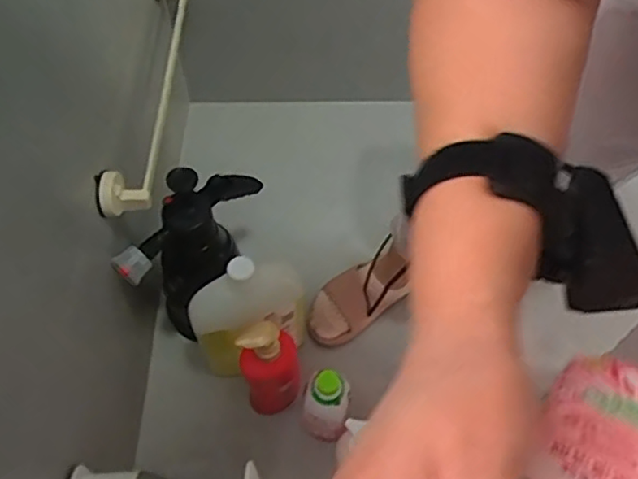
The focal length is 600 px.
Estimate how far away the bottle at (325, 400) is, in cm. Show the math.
Edge pixels: (332, 369), (318, 439)
True size ≈ 10.4 cm
Size in the image = √((332 − 318)² + (439 − 369)²) = 71 px
Depth = focal length × true size / size in the image = 600 × 10.4 / 71 = 87.9 cm
